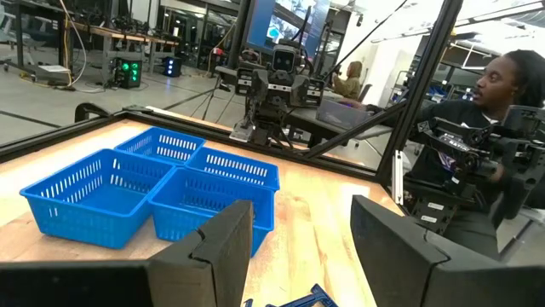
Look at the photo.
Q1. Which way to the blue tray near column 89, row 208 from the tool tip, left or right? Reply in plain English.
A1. I'd say left.

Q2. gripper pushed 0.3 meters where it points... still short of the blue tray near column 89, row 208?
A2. Nope

